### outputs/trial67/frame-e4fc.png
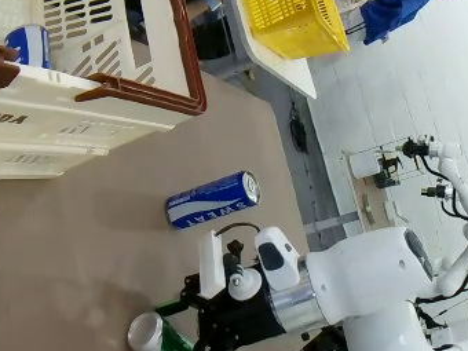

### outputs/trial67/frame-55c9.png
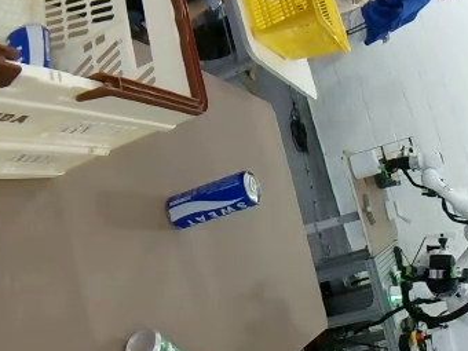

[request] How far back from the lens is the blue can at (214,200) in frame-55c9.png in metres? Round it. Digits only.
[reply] 0.70
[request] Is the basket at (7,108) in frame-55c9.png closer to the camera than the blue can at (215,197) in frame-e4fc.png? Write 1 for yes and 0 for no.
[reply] 1
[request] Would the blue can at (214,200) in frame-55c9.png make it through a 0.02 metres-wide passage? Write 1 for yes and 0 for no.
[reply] 0
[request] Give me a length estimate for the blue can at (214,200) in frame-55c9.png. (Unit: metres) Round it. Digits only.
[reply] 0.14
